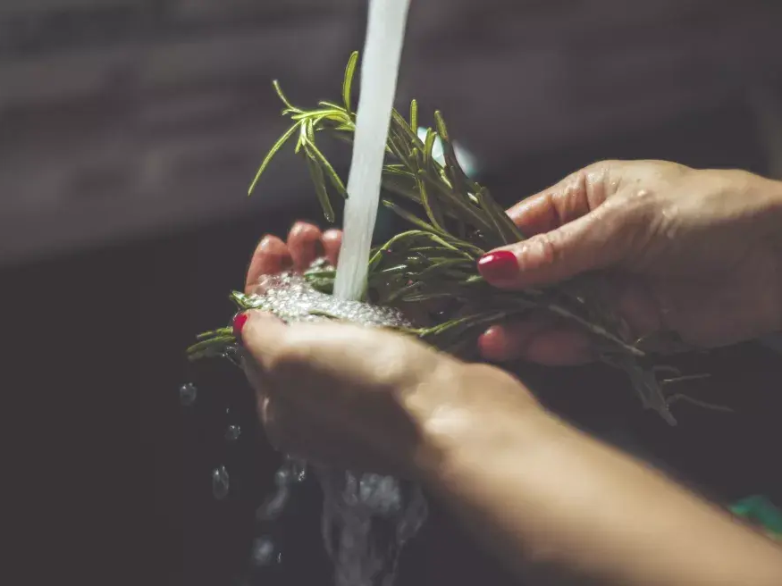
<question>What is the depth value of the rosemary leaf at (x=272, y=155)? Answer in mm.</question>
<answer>459</answer>
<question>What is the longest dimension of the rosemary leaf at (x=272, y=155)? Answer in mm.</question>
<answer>34</answer>
